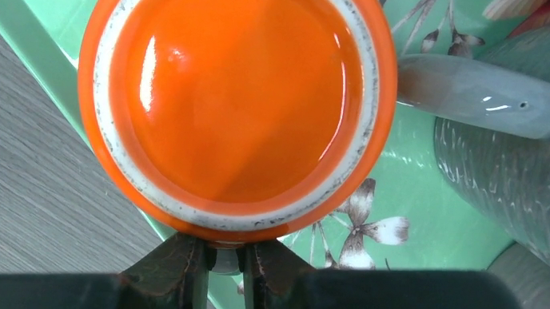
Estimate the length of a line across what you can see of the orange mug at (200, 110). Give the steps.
Real size ≈ 8.6 cm
Opposite edges: (81, 110), (393, 110)
Apparent size = 393 - 81 = 312 px
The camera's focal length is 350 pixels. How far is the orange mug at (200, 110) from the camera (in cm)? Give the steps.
Distance from the camera = focal length * real size / apparent size = 350 * 8.6 / 312 = 9.6 cm
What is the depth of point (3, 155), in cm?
18.5
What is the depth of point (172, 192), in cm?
10.1
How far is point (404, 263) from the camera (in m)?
0.191
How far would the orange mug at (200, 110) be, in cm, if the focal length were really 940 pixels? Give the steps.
Distance from the camera = focal length * real size / apparent size = 940 * 8.6 / 312 = 25.9 cm
